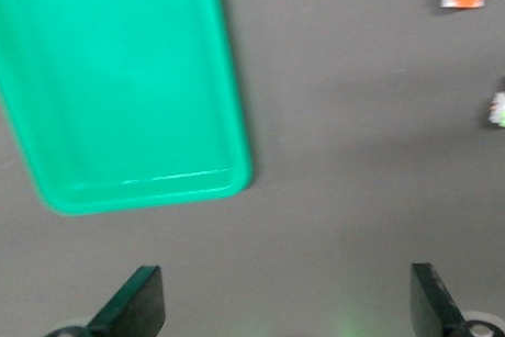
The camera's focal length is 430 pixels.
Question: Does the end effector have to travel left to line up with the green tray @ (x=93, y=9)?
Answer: yes

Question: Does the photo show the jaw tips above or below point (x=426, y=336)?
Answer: above

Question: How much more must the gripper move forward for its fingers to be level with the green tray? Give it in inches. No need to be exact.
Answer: approximately 13 inches

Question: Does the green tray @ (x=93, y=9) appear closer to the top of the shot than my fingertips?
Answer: yes

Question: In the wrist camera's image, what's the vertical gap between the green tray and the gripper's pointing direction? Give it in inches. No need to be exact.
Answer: up 7 inches

